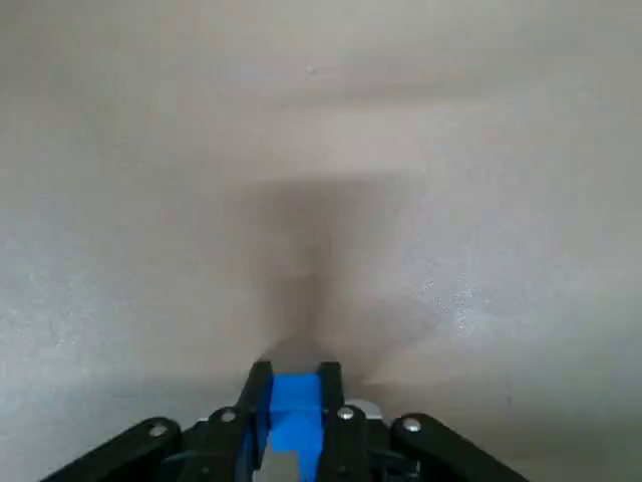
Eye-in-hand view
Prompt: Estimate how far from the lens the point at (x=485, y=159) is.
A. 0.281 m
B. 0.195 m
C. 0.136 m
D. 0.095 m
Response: C.

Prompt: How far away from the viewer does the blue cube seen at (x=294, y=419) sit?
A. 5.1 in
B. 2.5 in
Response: A.

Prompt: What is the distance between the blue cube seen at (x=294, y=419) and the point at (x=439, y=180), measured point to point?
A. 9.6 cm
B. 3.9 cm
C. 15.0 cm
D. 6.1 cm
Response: A.

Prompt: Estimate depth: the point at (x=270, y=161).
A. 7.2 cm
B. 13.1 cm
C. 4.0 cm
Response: B.

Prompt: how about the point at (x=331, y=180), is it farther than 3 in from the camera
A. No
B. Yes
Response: B.

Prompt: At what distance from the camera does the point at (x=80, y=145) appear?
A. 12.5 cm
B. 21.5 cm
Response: A.

